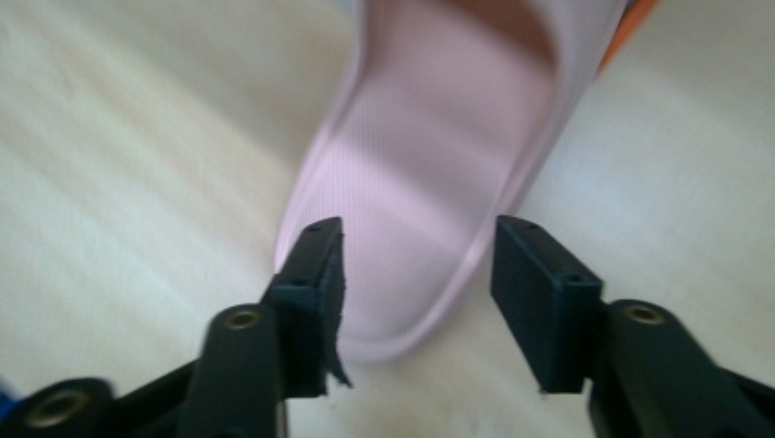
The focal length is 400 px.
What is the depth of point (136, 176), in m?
0.20
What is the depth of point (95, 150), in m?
0.20
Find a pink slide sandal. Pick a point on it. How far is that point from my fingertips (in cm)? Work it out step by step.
Where the fingertips would meet: pixel (418, 241), depth ≈ 11.2 cm
Pink slide sandal: pixel (468, 77), depth ≈ 20.2 cm
Forward = object depth − fingertip depth = 20.2 − 11.2 = 9.0 cm
Right of the fingertips ≈ 3.3 cm
Down from the fingertips ≈ -7.9 cm
Total distance = √(forward² + right² + down²) = √(9.0² + 3.3² + (-7.9)²) = 12.4 cm
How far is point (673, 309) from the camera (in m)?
0.19
